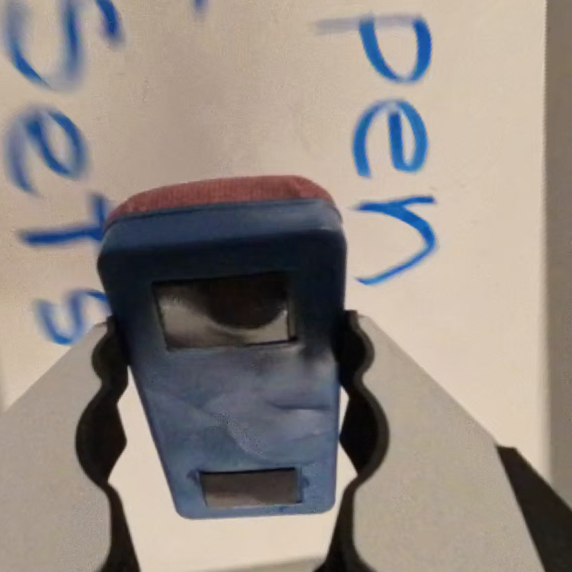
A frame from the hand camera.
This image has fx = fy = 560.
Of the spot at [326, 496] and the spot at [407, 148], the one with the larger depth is the spot at [407, 148].
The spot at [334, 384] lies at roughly 14.4 cm from the camera.
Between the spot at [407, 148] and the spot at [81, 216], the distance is 13.1 cm.
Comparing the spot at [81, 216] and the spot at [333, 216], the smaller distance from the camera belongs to the spot at [333, 216].
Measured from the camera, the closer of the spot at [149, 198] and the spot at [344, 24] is the spot at [149, 198].
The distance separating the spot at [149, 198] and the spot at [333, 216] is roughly 4.1 cm.
